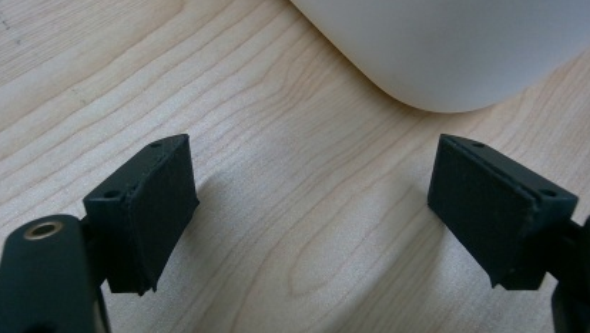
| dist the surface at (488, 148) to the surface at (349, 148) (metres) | 0.05 |
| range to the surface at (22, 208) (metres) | 0.11 |
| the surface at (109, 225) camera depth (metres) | 0.07 |
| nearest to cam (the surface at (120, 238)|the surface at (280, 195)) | surface at (120, 238) |
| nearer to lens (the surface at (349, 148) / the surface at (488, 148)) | surface at (488, 148) |
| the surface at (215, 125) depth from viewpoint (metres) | 0.13 |
